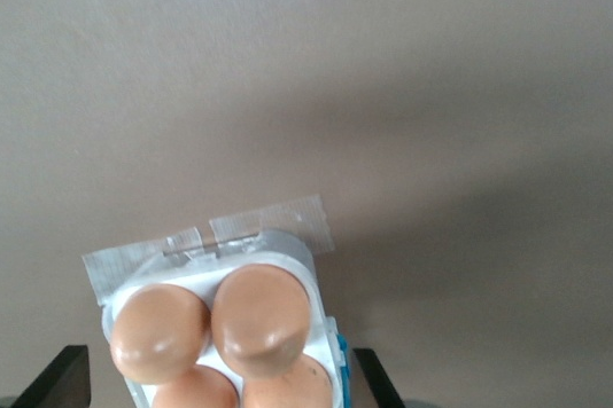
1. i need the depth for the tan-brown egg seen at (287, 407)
Around 18.2cm
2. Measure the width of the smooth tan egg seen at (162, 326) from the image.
Around 3.9cm
